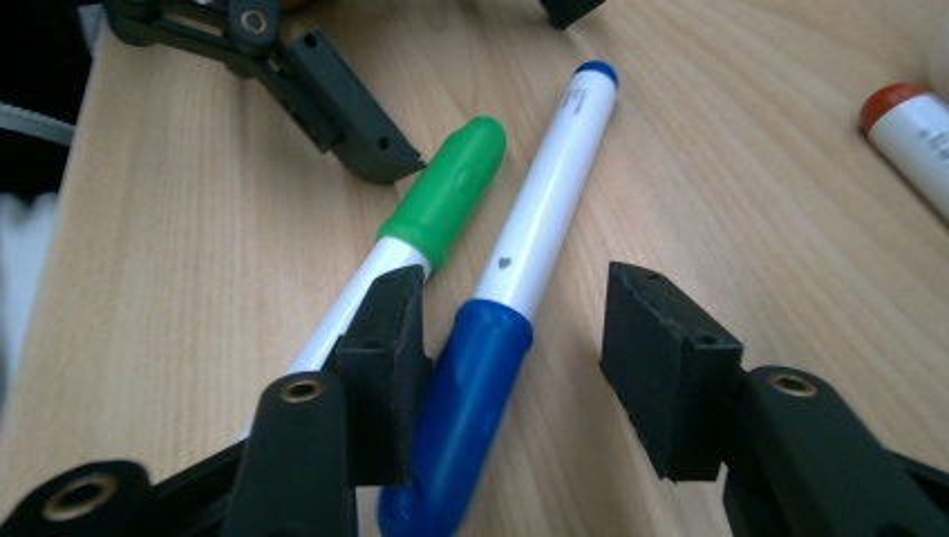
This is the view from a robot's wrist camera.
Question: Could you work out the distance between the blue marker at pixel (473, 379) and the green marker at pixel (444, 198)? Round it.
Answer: ~5 centimeters

